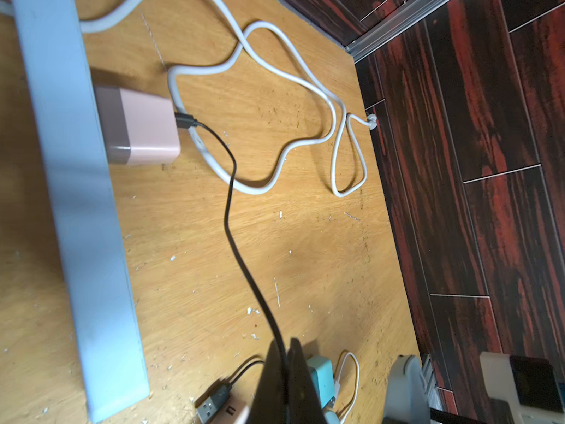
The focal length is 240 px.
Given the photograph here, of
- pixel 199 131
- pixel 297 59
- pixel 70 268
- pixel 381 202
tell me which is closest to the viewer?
pixel 70 268

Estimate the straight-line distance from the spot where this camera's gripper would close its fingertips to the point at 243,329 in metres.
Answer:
0.155

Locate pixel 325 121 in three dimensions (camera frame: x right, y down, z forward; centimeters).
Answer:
(7.7, -14.9, 42.1)

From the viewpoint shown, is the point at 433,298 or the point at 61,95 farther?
the point at 433,298

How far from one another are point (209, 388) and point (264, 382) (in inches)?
6.68

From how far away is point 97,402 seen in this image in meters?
0.117

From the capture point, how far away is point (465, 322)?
0.520 m

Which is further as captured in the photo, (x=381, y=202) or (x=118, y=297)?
(x=381, y=202)

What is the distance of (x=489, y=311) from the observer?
49.0 cm

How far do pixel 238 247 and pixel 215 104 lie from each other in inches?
5.67

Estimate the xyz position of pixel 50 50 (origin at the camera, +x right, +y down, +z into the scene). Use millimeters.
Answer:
(-125, -81, 128)

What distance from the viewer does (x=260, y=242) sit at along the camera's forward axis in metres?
0.267

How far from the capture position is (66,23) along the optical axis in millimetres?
134

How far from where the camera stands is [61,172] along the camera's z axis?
0.400 ft

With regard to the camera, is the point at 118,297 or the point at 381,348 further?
the point at 381,348

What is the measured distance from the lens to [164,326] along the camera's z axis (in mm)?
183

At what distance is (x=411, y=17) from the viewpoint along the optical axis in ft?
1.610

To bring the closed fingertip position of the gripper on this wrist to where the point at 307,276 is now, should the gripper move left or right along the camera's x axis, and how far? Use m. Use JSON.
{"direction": "right", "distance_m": 0.035}

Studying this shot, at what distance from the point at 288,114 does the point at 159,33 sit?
0.573 ft

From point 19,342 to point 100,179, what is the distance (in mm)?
95

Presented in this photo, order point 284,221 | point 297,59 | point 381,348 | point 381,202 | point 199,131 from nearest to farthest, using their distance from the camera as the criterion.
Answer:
point 199,131 → point 284,221 → point 297,59 → point 381,348 → point 381,202

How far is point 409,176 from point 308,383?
57.5 cm

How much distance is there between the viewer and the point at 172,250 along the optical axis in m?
0.196

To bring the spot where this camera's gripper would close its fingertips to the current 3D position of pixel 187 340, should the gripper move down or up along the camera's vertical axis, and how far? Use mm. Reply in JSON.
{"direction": "down", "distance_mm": 47}

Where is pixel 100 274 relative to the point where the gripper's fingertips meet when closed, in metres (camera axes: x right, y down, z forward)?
(-0.096, -0.020, 0.031)

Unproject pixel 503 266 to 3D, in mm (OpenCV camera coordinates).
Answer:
(431, 99, 466)

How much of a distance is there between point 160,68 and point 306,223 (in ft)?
0.761
